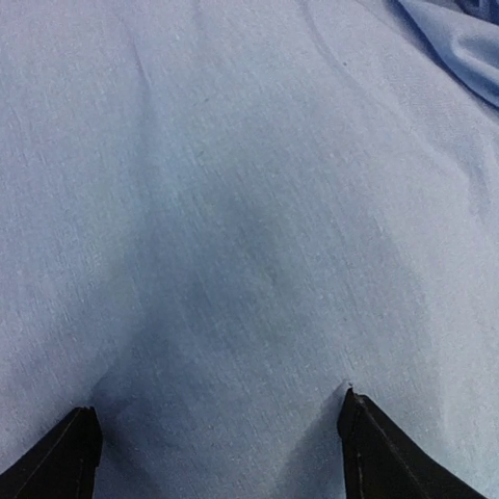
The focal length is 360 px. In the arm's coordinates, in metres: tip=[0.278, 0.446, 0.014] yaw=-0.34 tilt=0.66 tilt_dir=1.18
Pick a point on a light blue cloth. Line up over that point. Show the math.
Light blue cloth: pixel (186, 217)
Where the gripper would land: (212, 428)
Offset right in the image ≈ -0.007 m
Offset up in the image ≈ 0.062 m
Image right, in the arm's axes = (cos(yaw), sin(yaw)) = (cos(-0.34), sin(-0.34)) = (0.943, -0.333)
Image up, in the arm's axes = (-sin(yaw), cos(yaw)) = (0.333, 0.943)
Move = offset right · image right + offset up · image up = -0.007 · (0.943, -0.333) + 0.062 · (0.333, 0.943) = (0.014, 0.061) m
Target = tip + move = (0.278, 0.446) + (0.014, 0.061) = (0.292, 0.507) m
Length of the move = √(0.014² + 0.061²) = 0.063 m
Lined up already (within 0.02 m)? 0.063 ≥ 0.02, so no
